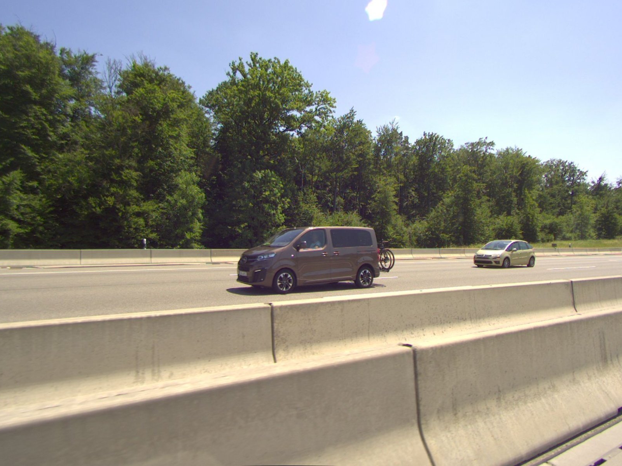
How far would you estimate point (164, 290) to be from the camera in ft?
33.6

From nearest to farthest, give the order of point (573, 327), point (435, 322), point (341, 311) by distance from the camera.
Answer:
1. point (573, 327)
2. point (341, 311)
3. point (435, 322)

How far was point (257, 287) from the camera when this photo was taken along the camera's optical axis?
11166 millimetres

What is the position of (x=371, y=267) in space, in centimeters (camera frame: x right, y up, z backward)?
(193, -108, -1240)

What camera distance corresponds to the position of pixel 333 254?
1161 centimetres

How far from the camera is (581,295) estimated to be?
737 centimetres

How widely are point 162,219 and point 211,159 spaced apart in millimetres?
21438

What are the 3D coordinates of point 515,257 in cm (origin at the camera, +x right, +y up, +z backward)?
(1227, -142, -2369)

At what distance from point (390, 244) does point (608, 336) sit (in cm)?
895

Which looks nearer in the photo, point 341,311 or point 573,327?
point 573,327

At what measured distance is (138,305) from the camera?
783 centimetres

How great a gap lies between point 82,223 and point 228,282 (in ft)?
106

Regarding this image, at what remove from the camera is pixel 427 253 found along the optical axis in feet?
45.7

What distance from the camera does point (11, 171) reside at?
31.6 m

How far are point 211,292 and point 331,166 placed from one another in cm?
6793

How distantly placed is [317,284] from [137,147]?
3502cm

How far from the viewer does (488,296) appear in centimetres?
579

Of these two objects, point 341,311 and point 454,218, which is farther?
point 454,218

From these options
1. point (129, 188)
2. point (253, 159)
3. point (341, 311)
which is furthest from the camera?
point (253, 159)

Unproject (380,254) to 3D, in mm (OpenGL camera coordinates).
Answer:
(2209, -674, -12450)

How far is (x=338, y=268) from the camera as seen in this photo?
11.8 metres

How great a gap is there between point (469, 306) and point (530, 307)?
5.15ft

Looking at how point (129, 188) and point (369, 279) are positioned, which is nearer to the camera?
point (369, 279)
